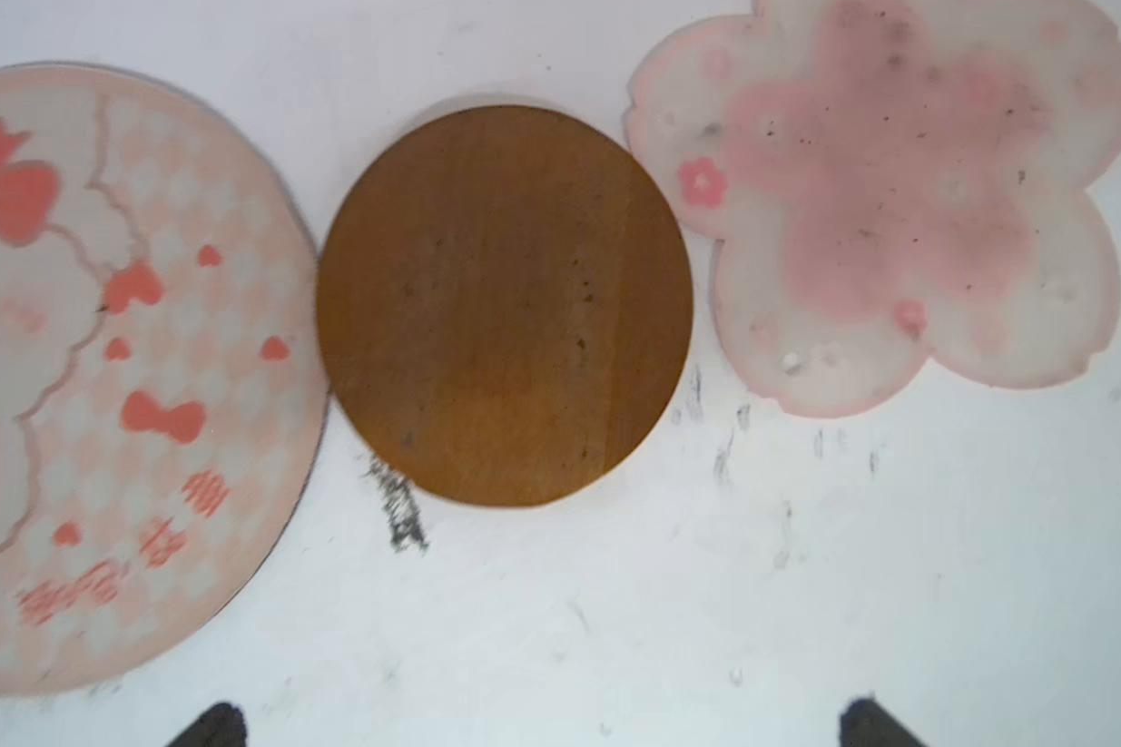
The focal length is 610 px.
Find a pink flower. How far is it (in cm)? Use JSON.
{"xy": [700, 177], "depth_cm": 18.8}
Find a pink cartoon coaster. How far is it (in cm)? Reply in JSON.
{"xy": [34, 385], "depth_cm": 18.3}
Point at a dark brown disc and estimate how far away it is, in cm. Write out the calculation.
Location: (506, 268)
Edges: (504, 106), (504, 506)
Span in pixels = 506 - 106 = 400 px
Actual span ~ 10.9 cm
Distance from the camera = focal length * actual span / span in pixels = 610 * 10.9 / 400 = 16.6 cm
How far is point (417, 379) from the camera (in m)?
0.175
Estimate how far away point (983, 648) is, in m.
0.176
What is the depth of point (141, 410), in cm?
18.2
